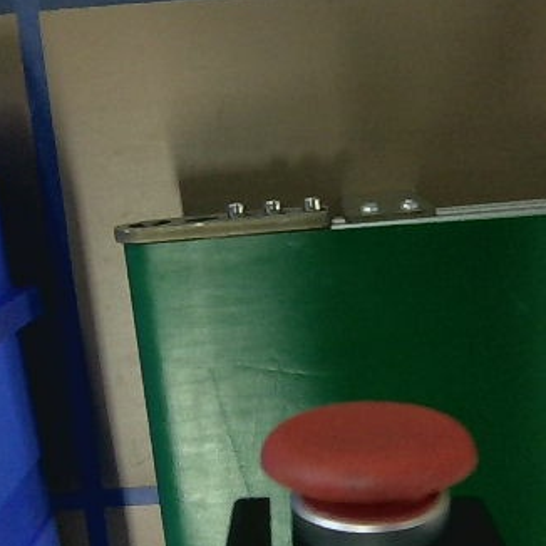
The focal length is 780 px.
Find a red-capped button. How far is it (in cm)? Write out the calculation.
Position in the image: (359, 453)
Edge pixels: (262, 464), (475, 444)
Size in the image = sqrt((475 - 262)^2 + (464 - 444)^2) = 214 px
Physical size: about 4.1 cm
Distance from the camera = focal length * physical size / size in the image = 780 * 4.1 / 214 = 14.9 cm
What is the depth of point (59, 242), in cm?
36.2
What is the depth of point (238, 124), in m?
0.349
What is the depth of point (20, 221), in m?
0.360
